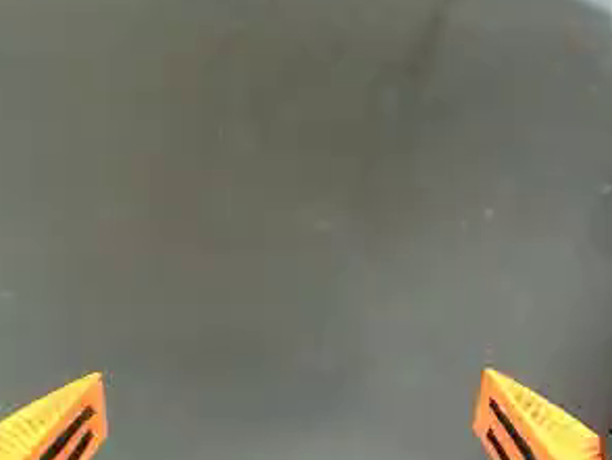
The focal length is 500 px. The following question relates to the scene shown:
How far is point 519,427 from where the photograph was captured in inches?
5.91

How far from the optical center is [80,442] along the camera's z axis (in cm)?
15.4

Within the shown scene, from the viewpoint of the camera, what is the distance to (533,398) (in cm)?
15.9

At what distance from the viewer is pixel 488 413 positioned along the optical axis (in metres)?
0.17

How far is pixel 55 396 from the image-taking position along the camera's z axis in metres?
0.15

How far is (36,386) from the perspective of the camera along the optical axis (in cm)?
20.4
